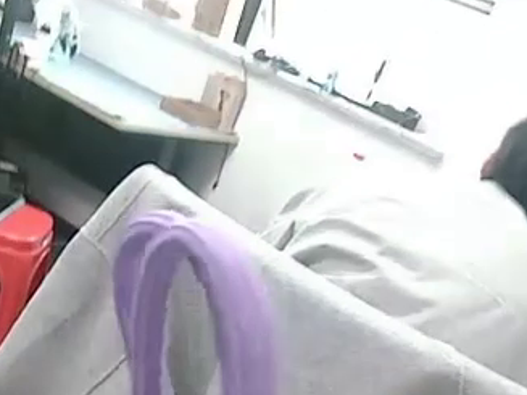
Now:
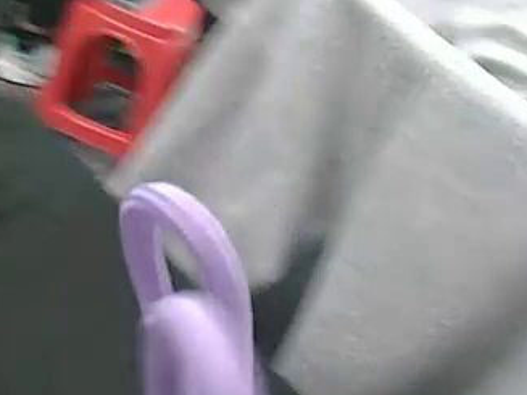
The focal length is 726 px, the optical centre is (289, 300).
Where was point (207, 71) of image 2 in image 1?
[57, 282]
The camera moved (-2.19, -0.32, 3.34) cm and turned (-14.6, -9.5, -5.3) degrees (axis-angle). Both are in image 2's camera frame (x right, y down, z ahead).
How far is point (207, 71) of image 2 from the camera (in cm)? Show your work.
Same point in image 1: (57, 282)
Lens distortion: small
Corrected for the turn = (57, 282) rotated by (14.6, 9.5, 5.3) degrees = (189, 79)
Shift in x = 189 − 207 = -18 px
Pixels from centre = 189 − 289 = -100 px
Depth = (focal length × move right − pixels from centre × move ahead) ÷ shift = (726 × (-2.19) − (-100) × 3.34) ÷ (-18) = (-1589.94 − (-334)) ÷ (-18) = -1255.94 ÷ (-18) = 69.8 cm
